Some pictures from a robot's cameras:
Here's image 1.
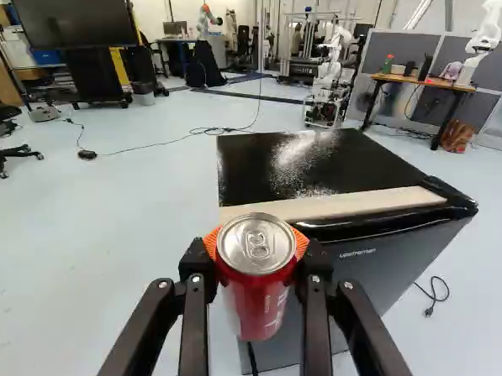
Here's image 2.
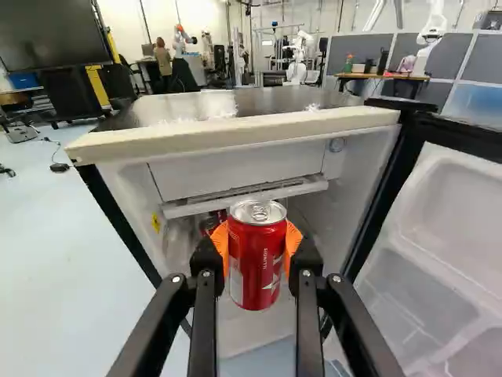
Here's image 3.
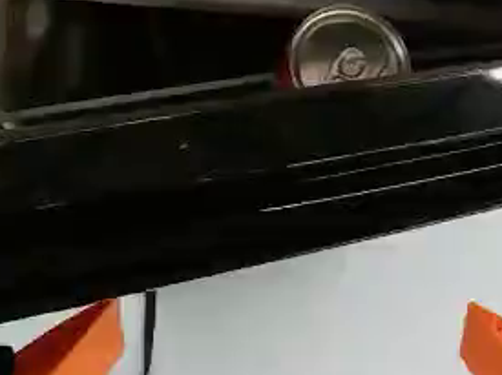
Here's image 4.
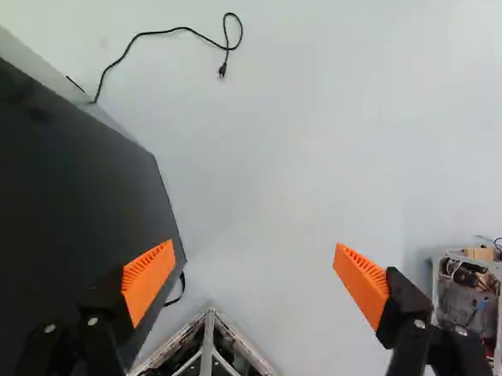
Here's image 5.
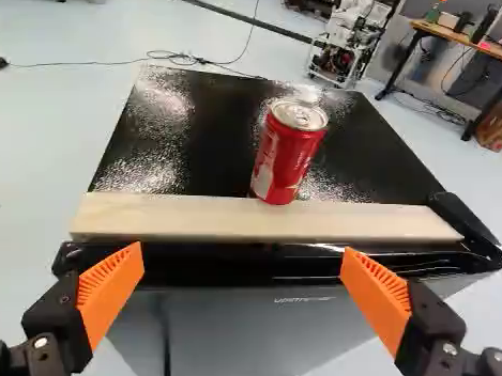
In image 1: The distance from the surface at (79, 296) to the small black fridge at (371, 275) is 1.32 meters.
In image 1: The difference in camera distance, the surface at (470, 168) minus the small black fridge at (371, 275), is 1.66 meters.
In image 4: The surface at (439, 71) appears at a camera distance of 1.09 meters.
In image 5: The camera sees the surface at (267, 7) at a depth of 5.06 meters.
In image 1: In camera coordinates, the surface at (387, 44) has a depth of 2.71 meters.
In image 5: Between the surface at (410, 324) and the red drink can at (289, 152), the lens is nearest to the surface at (410, 324).
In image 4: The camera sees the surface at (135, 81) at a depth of 0.87 meters.
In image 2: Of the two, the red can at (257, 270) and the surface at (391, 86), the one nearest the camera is the red can at (257, 270).
